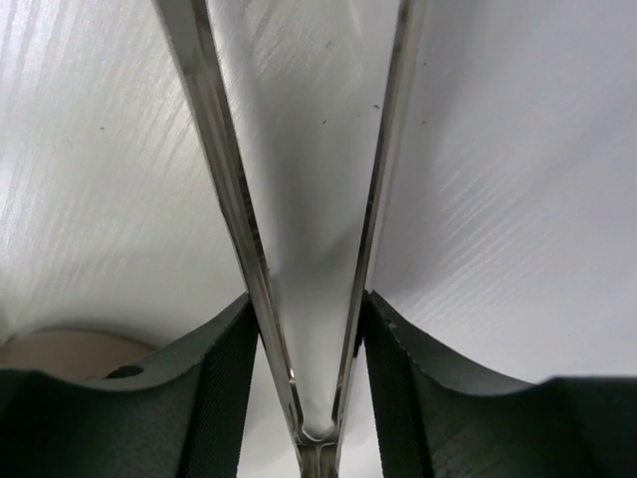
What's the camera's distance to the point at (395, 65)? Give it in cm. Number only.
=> 11
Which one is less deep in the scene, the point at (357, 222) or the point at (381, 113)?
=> point at (381, 113)
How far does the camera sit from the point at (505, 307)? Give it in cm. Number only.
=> 15
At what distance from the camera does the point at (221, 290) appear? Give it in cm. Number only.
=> 15
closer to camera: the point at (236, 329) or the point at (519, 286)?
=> point at (236, 329)
